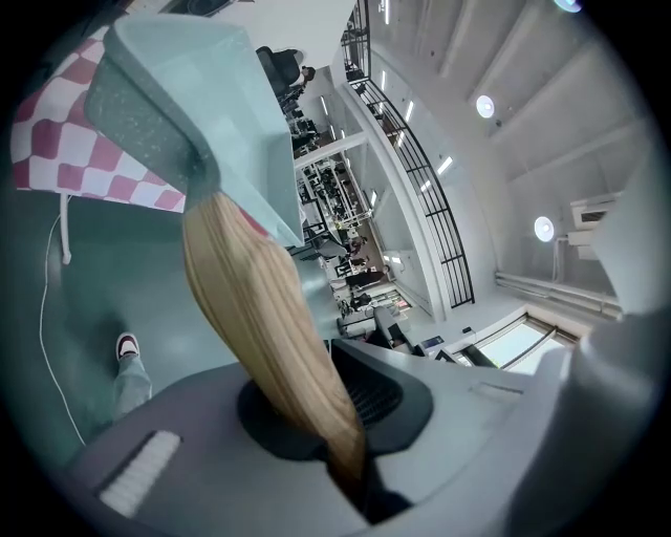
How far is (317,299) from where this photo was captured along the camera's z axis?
3.236m

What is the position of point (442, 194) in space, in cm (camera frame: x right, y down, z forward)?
(293.7, -189.1, 344.1)

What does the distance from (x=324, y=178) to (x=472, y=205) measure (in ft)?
14.187

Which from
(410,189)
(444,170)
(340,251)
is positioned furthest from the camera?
(444,170)

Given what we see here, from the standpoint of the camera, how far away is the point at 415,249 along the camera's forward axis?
361.7cm

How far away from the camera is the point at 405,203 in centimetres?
349.1

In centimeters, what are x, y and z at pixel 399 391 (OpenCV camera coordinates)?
(4.3, 7.9, 8.0)

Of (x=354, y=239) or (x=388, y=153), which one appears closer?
(x=388, y=153)

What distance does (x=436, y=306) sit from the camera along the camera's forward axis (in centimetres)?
361.5

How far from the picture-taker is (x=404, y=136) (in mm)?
3562

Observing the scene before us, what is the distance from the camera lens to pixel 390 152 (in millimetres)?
3322

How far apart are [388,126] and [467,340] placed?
5854 millimetres

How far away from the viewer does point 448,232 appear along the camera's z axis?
3.592 m

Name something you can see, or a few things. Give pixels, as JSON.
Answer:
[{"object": "pan", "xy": [200, 114]}]

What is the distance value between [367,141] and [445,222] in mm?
3039

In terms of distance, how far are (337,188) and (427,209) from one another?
99.46 inches

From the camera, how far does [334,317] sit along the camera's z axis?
4.112 metres

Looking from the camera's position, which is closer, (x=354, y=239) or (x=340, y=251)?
(x=340, y=251)
